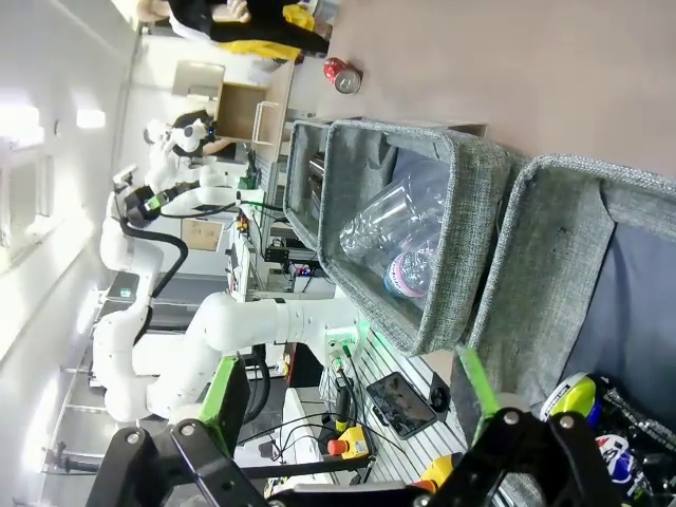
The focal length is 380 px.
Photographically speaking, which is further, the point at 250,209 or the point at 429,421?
the point at 250,209

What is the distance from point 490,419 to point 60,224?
12.541ft

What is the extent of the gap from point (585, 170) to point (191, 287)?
19.313ft

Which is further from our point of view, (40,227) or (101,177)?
(101,177)

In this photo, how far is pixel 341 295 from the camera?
1015mm

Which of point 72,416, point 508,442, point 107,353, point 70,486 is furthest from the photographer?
point 72,416

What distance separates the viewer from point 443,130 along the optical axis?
0.334 meters

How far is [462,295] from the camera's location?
1.113 ft

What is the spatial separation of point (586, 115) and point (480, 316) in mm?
196

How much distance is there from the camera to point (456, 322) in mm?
352

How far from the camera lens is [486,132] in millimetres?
386

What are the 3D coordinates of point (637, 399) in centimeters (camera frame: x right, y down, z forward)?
(21.6, 10.1, 20.4)

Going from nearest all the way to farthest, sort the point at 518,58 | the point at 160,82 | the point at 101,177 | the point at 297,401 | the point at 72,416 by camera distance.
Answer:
the point at 518,58 < the point at 297,401 < the point at 72,416 < the point at 101,177 < the point at 160,82

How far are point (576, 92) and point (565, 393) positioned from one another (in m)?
0.251

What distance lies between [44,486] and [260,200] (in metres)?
2.925

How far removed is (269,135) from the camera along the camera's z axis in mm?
2221

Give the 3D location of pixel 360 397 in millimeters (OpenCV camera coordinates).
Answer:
(54, 343, 914)

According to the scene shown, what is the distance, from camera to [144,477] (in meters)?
0.080

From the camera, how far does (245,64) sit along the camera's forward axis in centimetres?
513.3

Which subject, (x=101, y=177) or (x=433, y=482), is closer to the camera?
(x=433, y=482)

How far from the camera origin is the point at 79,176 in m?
3.236

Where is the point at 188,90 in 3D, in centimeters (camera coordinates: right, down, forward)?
(-221.6, -250.0, 496.7)

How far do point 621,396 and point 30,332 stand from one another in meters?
3.436
